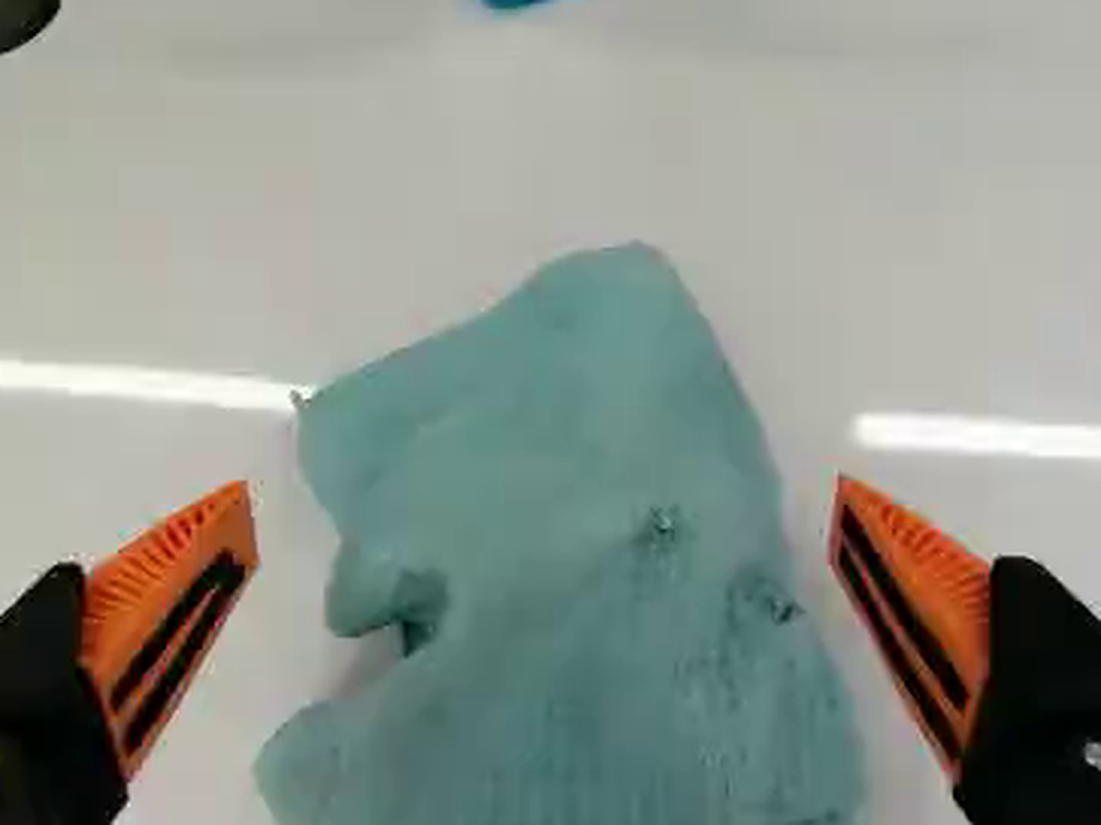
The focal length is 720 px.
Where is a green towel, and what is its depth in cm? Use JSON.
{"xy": [582, 811], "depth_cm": 19.9}
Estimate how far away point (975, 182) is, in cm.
35.6
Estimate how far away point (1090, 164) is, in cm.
35.5
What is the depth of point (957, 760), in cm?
12.3
